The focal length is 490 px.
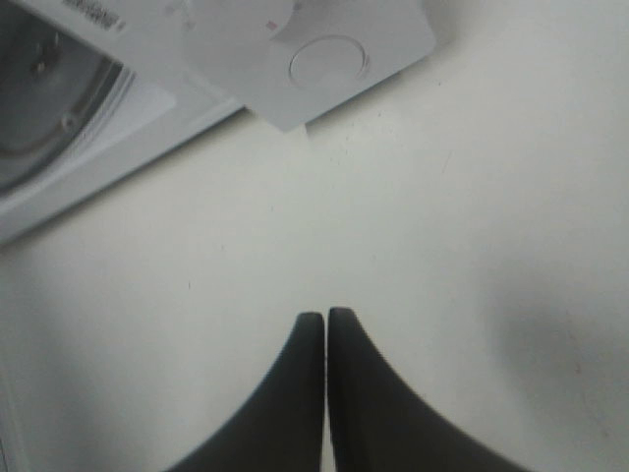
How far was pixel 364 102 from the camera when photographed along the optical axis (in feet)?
0.899

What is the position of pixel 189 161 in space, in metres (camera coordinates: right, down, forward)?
(-0.083, -0.037, 0.327)

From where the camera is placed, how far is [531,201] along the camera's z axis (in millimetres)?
214

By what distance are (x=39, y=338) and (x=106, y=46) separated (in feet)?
0.758

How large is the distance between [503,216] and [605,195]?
0.129ft

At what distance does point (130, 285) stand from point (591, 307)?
258mm

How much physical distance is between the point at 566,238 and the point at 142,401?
0.775ft

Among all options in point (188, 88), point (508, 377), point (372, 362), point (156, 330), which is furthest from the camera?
point (156, 330)

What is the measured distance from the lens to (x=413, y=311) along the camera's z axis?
224 millimetres

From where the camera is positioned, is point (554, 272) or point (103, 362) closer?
point (554, 272)

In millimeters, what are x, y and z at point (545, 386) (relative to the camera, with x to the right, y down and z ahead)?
(89, 65, 190)

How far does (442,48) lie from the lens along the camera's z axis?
259 mm

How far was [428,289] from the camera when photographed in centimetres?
22.3

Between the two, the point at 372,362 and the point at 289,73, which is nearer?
the point at 372,362

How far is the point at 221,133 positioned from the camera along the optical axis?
0.320m

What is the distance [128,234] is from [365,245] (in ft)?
0.573

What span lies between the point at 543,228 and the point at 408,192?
0.207 feet

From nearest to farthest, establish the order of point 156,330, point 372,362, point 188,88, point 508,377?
point 372,362, point 508,377, point 188,88, point 156,330

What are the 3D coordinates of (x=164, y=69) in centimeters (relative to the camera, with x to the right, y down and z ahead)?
(-6.7, -6.7, 22.2)

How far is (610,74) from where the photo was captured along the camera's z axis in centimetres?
21.4

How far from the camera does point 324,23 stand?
0.212 meters

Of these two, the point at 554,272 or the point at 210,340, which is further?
the point at 210,340

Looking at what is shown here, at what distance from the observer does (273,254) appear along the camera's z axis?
0.890 ft
